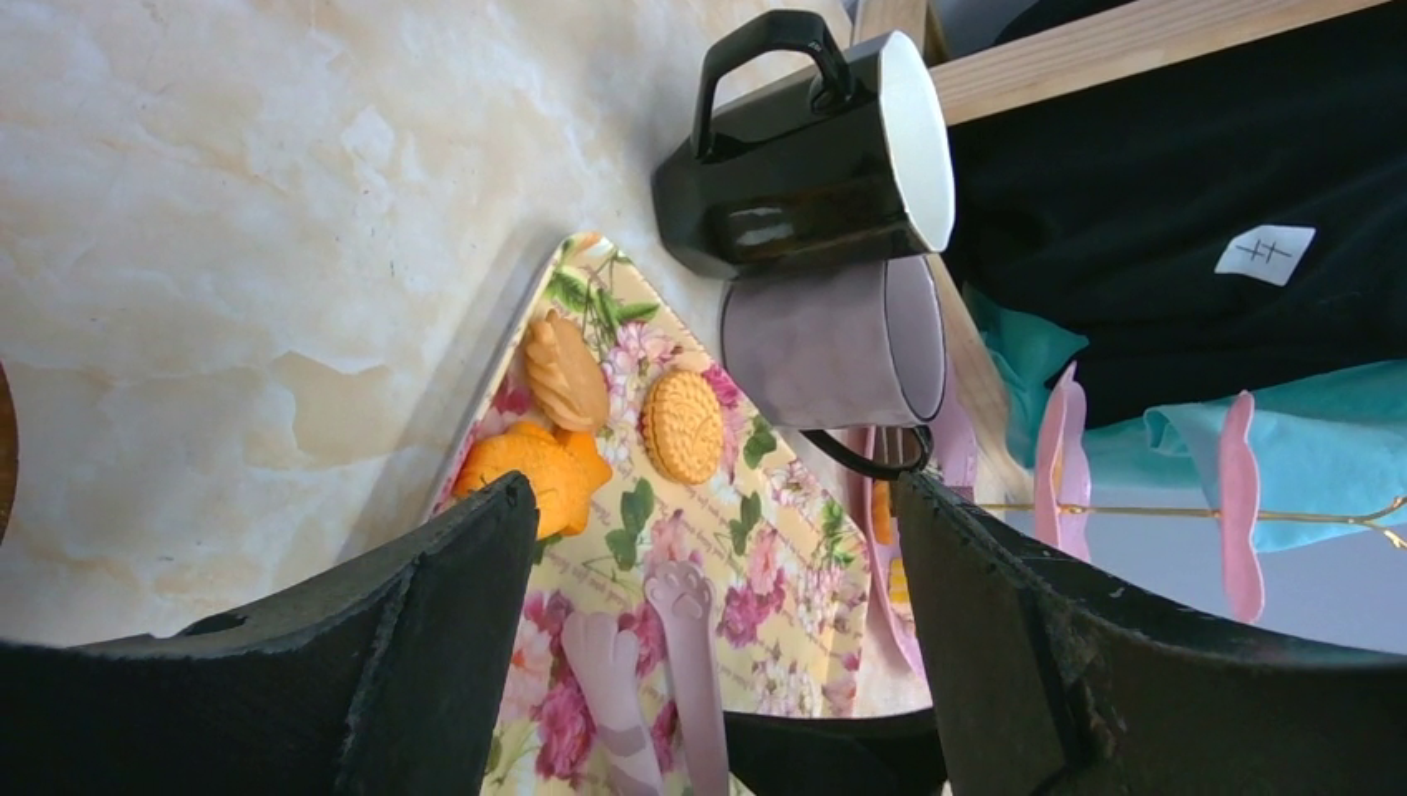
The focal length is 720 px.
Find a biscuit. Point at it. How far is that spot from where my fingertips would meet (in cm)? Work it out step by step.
Where the fingertips would meet: at (715, 491), depth: about 14.9 cm
Biscuit: at (684, 425), depth: about 29.6 cm
Forward = object depth - fingertip depth = 29.6 - 14.9 = 14.7 cm
Right of the fingertips: about -1.3 cm
Down from the fingertips: about -0.8 cm
Total distance = sqrt(forward^2 + right^2 + down^2) = sqrt(14.7^2 + (-1.3)^2 + (-0.8)^2) = 14.8 cm
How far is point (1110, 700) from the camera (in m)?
0.069
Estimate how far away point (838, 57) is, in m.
0.243
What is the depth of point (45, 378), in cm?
14.0
